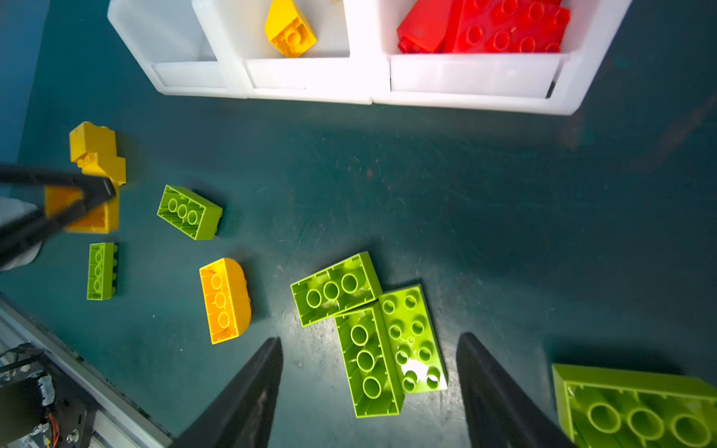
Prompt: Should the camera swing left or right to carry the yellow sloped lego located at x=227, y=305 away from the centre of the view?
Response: right

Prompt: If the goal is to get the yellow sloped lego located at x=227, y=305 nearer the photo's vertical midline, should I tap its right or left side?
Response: left

